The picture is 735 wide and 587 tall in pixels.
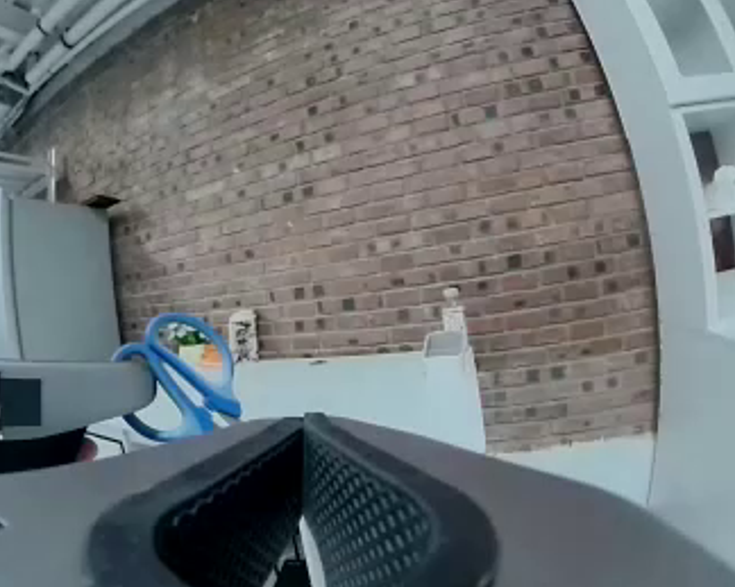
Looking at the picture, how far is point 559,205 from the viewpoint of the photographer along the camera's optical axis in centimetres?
95.4

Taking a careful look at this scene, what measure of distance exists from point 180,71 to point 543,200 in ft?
5.12

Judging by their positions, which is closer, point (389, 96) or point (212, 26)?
point (389, 96)

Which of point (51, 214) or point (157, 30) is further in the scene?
point (157, 30)

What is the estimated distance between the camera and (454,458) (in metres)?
0.08

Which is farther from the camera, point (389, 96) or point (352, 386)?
point (389, 96)

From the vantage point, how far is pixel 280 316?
3.941 feet

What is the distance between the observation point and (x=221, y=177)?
120.3 cm

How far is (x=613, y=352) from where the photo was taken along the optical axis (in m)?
0.96

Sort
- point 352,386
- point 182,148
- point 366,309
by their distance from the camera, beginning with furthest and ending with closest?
point 182,148, point 366,309, point 352,386

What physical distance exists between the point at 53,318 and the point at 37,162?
4.506 feet

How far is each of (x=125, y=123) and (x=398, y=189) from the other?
4.620 ft

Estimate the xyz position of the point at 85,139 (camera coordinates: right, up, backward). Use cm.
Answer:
(-156.8, 84.0, -139.7)

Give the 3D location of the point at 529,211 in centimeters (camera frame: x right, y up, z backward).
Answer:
(48.6, 23.0, -97.7)

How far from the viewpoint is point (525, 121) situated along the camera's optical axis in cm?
94.2

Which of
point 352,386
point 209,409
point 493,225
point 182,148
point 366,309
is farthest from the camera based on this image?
point 182,148

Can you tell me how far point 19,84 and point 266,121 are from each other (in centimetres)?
180.3

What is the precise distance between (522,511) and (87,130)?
226.9 cm

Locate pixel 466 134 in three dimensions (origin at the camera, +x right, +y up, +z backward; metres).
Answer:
(0.317, 0.479, -0.989)

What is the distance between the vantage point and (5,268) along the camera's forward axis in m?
0.84

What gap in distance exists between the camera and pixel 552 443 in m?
1.03

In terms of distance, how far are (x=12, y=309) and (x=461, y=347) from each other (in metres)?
1.51

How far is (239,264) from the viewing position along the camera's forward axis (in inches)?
48.11
